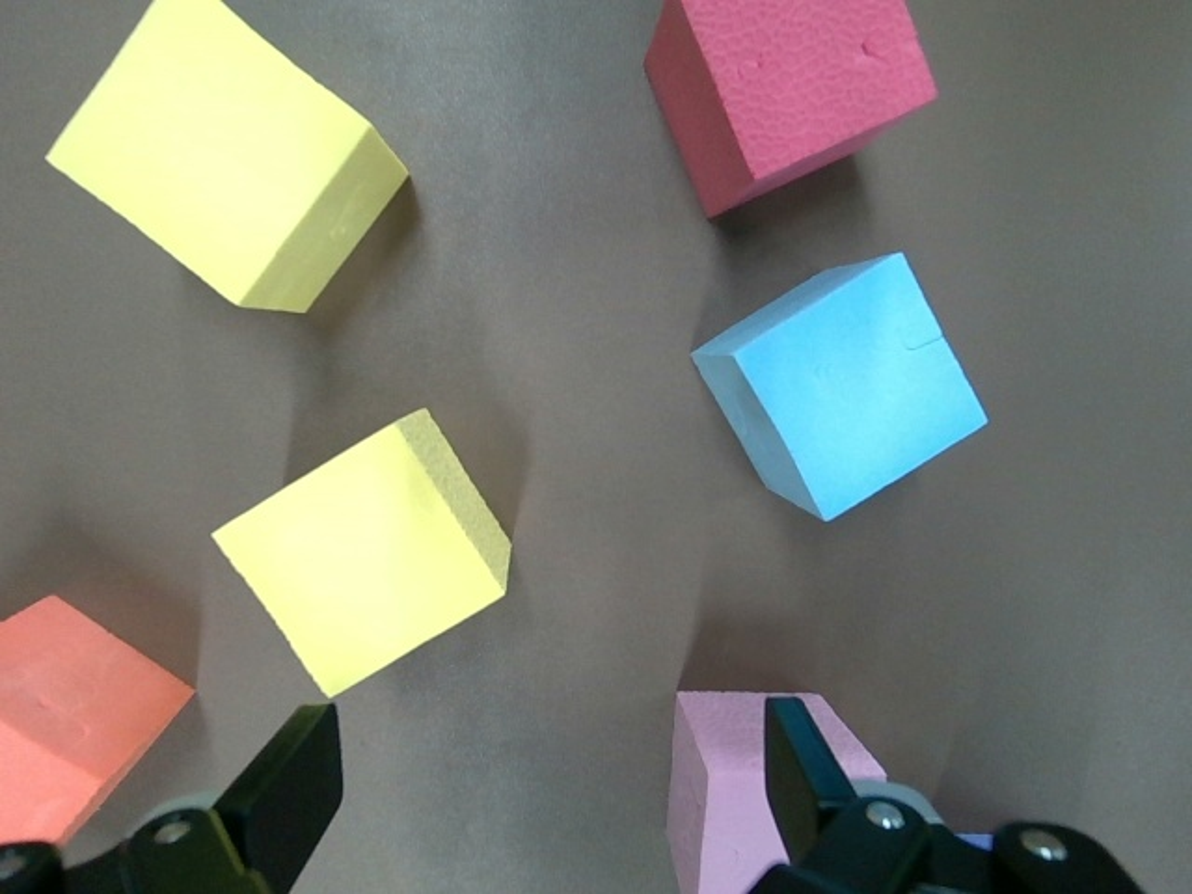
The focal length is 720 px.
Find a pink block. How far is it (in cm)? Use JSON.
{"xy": [772, 88], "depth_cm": 20.3}
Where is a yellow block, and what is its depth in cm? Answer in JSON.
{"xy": [243, 166], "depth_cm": 19.2}
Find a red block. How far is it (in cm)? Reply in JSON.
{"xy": [88, 703], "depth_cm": 23.1}
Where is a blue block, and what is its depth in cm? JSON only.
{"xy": [842, 390], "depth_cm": 21.6}
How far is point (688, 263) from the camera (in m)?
0.26
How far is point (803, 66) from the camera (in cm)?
20.3
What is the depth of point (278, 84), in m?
0.19
